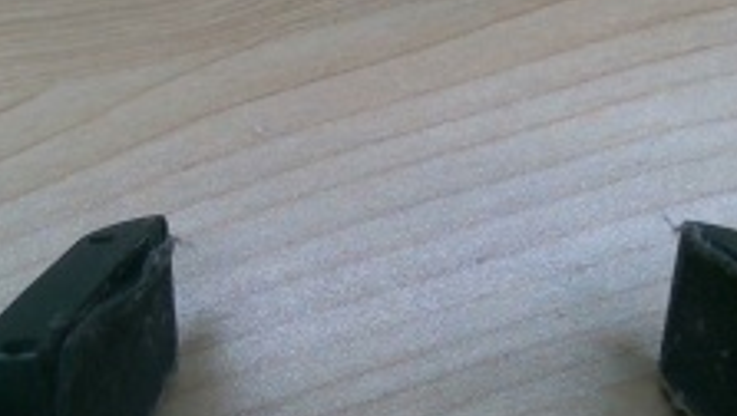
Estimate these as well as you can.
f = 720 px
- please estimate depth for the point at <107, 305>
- Approx. 0.073 meters.
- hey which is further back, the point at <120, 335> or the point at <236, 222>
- The point at <236, 222>.
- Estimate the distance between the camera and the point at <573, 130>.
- Approx. 0.128 meters.
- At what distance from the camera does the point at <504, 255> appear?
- Approx. 0.115 meters.
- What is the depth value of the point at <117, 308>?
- Approx. 0.075 meters.
